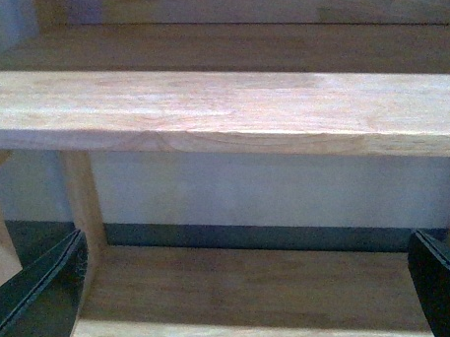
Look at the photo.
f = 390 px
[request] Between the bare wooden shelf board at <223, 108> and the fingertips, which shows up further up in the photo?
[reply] The bare wooden shelf board at <223, 108>
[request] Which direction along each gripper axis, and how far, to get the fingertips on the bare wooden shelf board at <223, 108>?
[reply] Left: 0.1 inches, down: 1.5 inches, forward: 7.1 inches
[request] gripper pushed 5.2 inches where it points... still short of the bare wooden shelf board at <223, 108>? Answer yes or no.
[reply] Yes
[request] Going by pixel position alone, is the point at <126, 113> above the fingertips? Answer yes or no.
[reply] Yes
